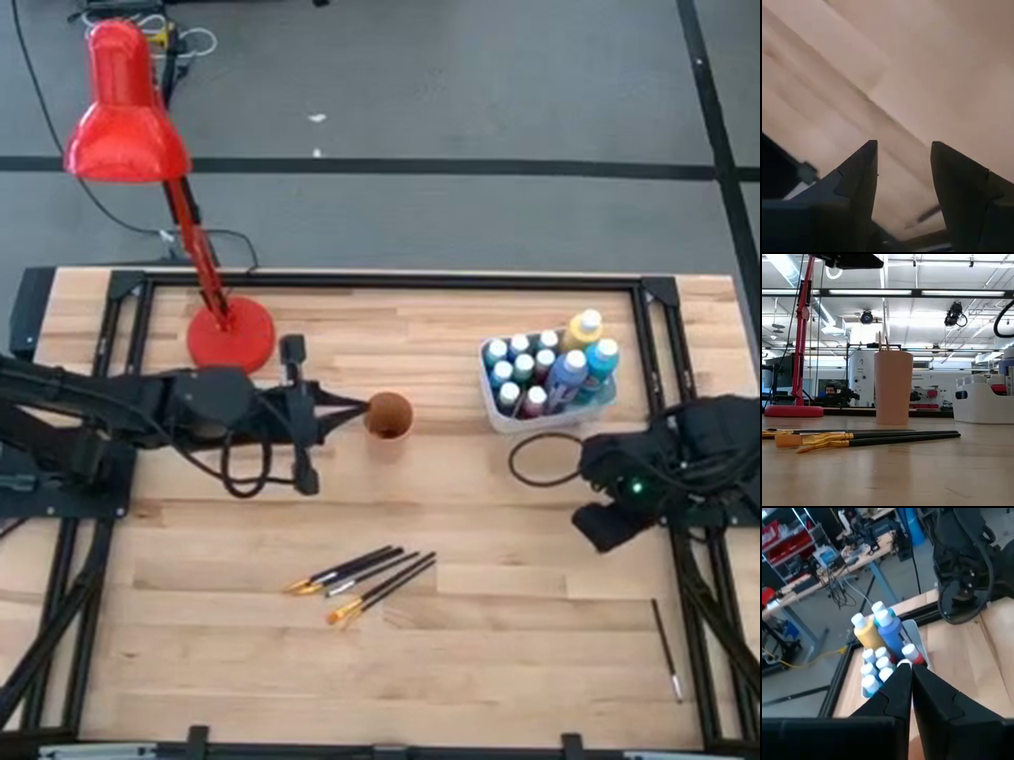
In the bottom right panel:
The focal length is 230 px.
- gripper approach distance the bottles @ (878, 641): 13.8 inches
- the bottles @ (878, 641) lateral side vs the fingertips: left
